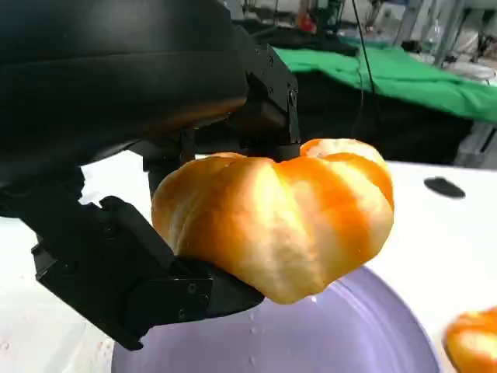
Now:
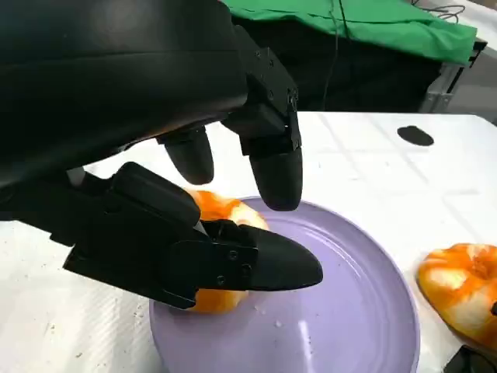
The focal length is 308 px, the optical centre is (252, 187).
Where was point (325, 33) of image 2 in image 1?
[351, 86]
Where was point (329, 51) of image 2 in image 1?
[355, 104]
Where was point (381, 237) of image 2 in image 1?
[401, 290]
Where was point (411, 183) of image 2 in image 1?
[439, 235]
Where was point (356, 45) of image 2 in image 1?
[382, 100]
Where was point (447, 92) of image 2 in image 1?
[481, 152]
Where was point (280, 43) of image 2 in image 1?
[306, 95]
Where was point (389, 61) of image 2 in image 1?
[416, 116]
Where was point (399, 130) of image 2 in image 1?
[426, 180]
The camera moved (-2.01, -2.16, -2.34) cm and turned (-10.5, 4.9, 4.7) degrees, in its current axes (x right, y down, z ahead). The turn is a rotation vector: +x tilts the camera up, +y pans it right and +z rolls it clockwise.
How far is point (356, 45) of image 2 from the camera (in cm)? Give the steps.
Match in image 1: (382, 100)
Lens distortion: small
With the camera's turn undone = (382, 100) rotated by (10.5, -4.9, -4.7) degrees = (350, 29)
Disparity in y = 29 − 45 = -16 px
Pixels from centre = 29 − 187 = -158 px
Depth = (focal length × move down − pixels from centre × move ahead) ÷ disparity = (308 × (-2.16) − (-158) × (-2.34)) ÷ (-16) = (-665.28 − 369.72) ÷ (-16) = -1035 ÷ (-16) = 64.7 cm
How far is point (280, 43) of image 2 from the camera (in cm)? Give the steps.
Match in image 1: (306, 95)
Lens distortion: small
With the camera's turn undone = (306, 95) rotated by (10.5, -4.9, -4.7) degrees = (272, 27)
Disparity in y = 27 − 43 = -16 px
Pixels from centre = 27 − 187 = -160 px
Depth = (focal length × move down − pixels from centre × move ahead) ÷ disparity = (308 × (-2.16) − (-160) × (-2.34)) ÷ (-16) = (-665.28 − 374.4) ÷ (-16) = -1039.68 ÷ (-16) = 65.0 cm
